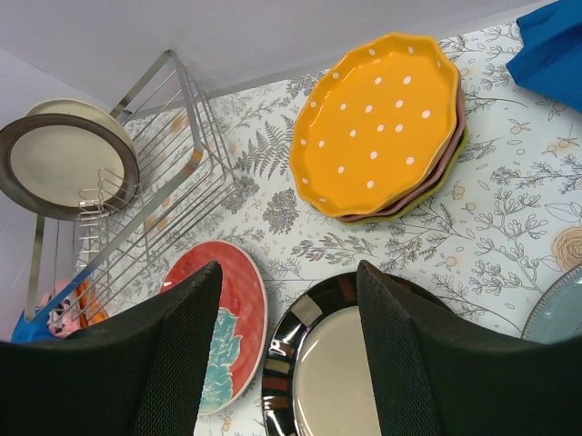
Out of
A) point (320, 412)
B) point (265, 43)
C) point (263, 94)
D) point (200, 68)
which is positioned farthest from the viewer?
point (200, 68)

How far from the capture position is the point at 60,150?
581 millimetres

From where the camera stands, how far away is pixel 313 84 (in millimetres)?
501

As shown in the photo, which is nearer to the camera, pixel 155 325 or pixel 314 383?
pixel 155 325

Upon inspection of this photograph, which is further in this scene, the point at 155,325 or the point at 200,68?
the point at 200,68

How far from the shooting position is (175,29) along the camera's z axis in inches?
21.25

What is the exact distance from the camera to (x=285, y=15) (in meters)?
0.465

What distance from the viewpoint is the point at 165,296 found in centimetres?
10.2

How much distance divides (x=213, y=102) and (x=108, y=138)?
0.187m

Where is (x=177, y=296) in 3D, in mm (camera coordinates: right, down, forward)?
(-32, 21, 102)

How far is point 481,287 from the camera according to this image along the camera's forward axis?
306 mm

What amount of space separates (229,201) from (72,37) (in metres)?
0.423

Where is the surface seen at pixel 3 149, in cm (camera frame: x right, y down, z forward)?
(-44.0, -11.1, 53.9)

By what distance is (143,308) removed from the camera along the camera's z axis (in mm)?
94

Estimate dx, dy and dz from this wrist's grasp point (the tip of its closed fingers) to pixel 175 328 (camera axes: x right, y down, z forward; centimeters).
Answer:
(-2.8, 0.8, -5.9)

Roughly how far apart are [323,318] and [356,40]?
0.361 metres

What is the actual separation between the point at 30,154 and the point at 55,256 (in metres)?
0.262

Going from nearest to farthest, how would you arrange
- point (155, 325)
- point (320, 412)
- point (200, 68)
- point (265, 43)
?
point (155, 325), point (320, 412), point (265, 43), point (200, 68)

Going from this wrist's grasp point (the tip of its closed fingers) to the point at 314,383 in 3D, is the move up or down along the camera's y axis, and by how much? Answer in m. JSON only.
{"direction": "down", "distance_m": 0.147}

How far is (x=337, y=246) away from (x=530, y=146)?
206mm

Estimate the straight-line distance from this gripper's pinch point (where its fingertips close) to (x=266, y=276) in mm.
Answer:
307

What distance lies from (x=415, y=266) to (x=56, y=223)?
2.471 feet

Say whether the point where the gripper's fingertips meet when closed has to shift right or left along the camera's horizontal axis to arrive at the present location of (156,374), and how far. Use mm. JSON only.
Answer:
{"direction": "left", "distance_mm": 28}

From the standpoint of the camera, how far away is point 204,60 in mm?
598

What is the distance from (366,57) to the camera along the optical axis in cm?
38.7

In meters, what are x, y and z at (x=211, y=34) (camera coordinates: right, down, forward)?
(-0.120, -0.282, 0.534)

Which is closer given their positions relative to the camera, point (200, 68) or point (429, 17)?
point (429, 17)
